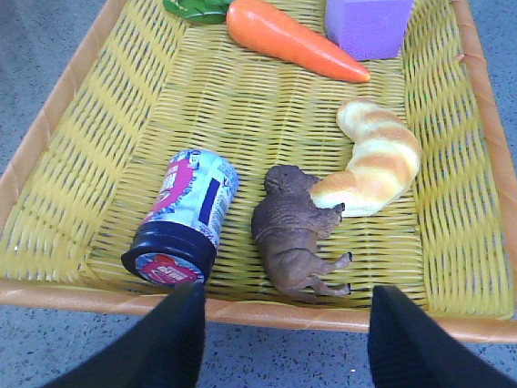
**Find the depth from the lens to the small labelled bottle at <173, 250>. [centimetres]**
24.2 centimetres

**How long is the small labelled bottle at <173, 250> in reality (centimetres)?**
8.7 centimetres

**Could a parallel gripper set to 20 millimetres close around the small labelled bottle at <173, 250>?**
No

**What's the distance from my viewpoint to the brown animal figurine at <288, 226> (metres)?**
0.281 metres

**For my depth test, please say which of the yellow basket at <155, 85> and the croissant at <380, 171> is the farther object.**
The yellow basket

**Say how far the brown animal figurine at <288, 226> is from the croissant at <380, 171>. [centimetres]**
7.6 centimetres

